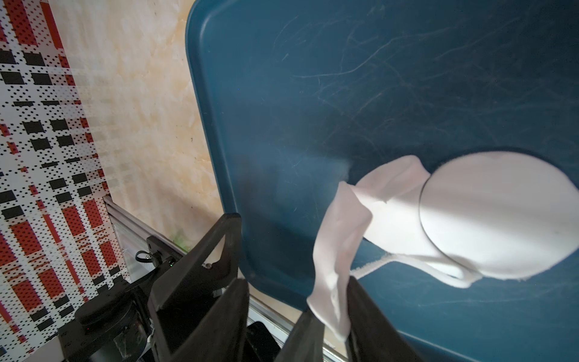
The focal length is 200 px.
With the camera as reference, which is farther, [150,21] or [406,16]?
[150,21]

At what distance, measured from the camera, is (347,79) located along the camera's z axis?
0.419ft

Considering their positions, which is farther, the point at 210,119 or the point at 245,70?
the point at 210,119

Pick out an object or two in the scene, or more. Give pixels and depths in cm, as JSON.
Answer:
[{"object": "blue tray", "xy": [312, 94], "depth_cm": 14.2}, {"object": "neat round dumpling wrapper", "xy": [498, 213], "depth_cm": 10.5}]

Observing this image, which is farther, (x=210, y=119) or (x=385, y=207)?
(x=210, y=119)

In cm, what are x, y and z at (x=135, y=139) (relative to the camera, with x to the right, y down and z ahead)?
(-24.1, -5.6, 31.2)

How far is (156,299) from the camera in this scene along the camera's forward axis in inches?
5.88

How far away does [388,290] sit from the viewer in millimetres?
157

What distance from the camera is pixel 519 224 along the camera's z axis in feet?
0.34

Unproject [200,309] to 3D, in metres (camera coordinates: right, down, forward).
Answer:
(-0.071, 0.097, 0.159)

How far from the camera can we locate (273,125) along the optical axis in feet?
0.55

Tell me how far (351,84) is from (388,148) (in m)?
0.04

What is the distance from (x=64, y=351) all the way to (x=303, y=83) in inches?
13.58

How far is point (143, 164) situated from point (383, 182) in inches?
13.73

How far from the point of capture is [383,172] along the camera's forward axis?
0.13 metres

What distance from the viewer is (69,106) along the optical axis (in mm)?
406

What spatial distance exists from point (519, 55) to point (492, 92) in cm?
1.5

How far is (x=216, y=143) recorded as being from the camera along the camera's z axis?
0.21m
